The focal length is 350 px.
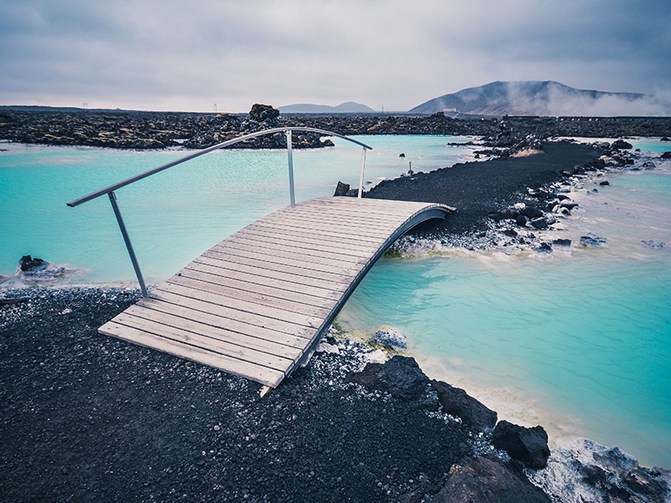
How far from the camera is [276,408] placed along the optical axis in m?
3.84

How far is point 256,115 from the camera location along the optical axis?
150 ft

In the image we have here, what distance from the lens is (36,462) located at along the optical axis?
3397 mm

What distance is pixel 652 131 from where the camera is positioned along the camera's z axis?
5555cm

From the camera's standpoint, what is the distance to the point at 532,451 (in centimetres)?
337

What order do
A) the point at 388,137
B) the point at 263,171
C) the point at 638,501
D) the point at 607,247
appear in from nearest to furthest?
the point at 638,501, the point at 607,247, the point at 263,171, the point at 388,137

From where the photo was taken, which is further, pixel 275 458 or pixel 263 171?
pixel 263 171

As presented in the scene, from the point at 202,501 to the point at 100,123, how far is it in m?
65.8

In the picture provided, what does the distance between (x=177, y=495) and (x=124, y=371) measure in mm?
1921

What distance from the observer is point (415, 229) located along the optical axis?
407 inches

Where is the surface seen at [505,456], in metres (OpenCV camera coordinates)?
(1.74, 2.09, 3.43)

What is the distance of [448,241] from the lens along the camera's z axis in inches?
381

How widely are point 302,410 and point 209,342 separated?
1.55m

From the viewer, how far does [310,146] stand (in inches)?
1619

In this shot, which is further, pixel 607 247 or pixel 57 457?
pixel 607 247

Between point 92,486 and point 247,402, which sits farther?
point 247,402

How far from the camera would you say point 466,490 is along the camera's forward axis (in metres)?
2.71

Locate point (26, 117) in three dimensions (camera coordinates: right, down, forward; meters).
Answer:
(-53.77, -23.57, 66.90)

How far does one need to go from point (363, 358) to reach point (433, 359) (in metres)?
1.34

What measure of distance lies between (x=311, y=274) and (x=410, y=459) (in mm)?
3163

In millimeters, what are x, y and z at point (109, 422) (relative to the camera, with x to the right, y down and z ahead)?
(-2229, 1708, 3774)

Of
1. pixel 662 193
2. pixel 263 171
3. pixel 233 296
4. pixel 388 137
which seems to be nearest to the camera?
pixel 233 296

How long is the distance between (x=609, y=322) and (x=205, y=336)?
7.31 m
